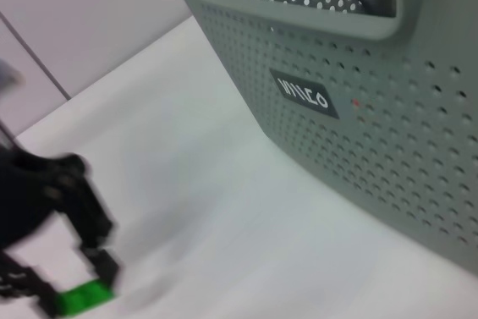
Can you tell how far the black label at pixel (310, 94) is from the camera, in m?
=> 0.267 m
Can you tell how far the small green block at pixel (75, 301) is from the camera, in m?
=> 0.314 m
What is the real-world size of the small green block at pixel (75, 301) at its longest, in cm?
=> 3.2 cm
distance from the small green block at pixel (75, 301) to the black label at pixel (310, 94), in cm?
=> 19.1 cm
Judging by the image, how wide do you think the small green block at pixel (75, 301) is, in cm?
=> 1.5 cm
